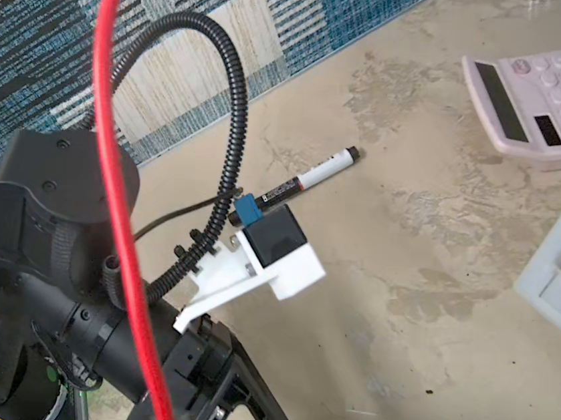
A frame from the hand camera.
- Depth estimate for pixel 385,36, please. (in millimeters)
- approx. 601 millimeters
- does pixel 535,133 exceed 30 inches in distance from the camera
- nope
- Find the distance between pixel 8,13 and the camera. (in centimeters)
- approx. 46.7 centimeters
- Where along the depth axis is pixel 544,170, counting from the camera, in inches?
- approx. 17.2 inches
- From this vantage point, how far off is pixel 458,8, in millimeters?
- approx. 592 millimeters
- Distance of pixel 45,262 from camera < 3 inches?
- nope
